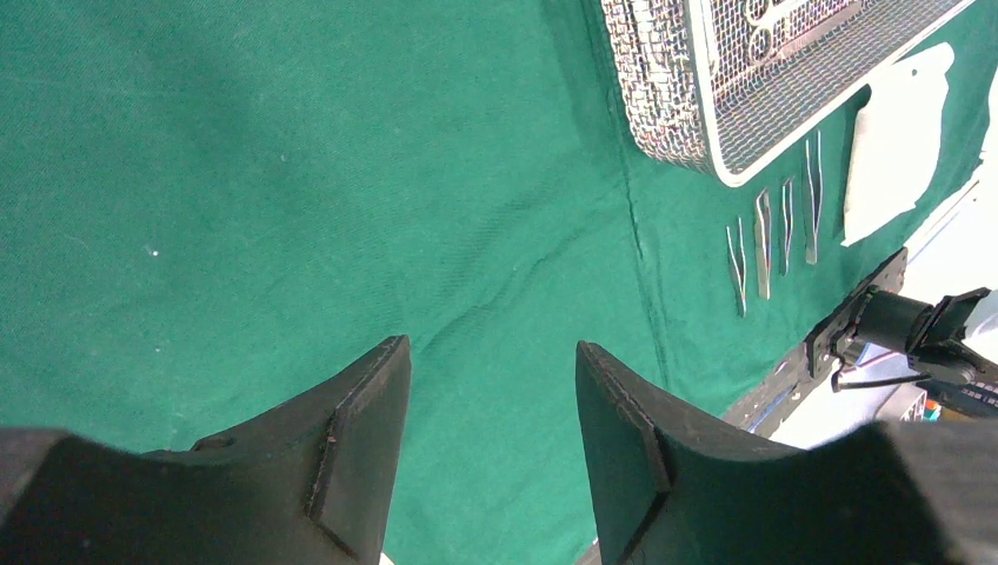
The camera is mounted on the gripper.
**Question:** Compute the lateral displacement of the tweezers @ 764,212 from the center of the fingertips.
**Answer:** 0.228 m right, approximately.

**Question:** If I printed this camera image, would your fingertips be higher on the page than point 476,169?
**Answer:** No.

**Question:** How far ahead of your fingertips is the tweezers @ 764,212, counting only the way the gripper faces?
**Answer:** About 0.241 m.

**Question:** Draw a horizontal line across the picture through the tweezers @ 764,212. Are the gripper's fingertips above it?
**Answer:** No.

